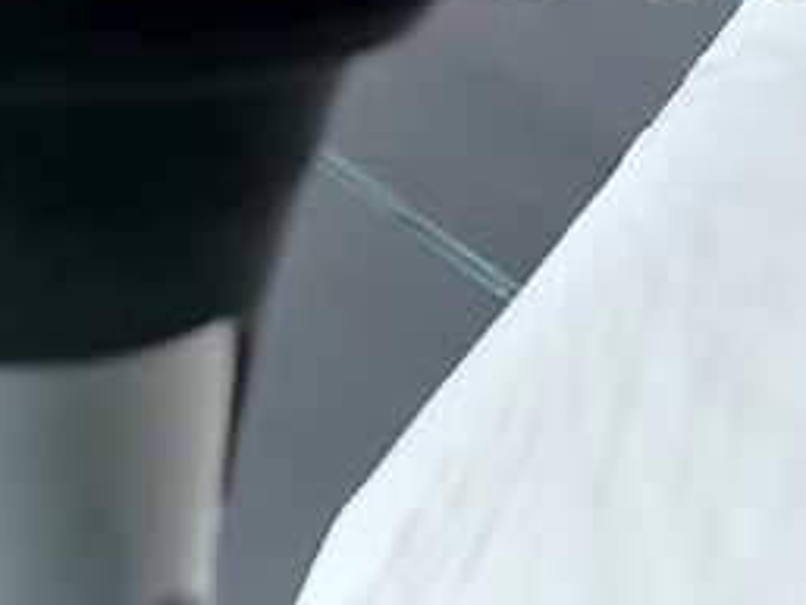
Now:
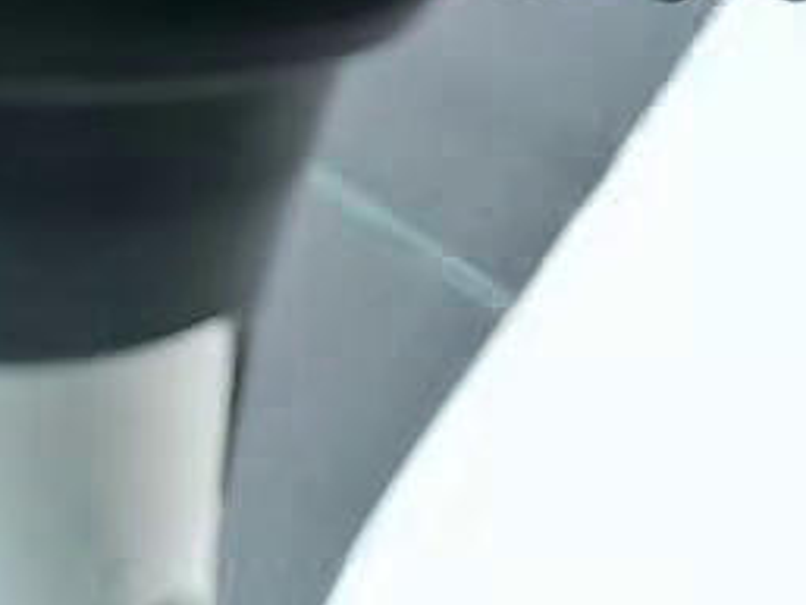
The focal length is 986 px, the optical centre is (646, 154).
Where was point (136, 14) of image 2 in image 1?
on the gripper
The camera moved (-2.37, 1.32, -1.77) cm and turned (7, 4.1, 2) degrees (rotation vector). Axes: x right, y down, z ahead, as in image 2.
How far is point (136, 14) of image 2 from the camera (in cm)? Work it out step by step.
In image 1: it moves with the camera, so can't triangulate
Depth ≈ 5.6 cm
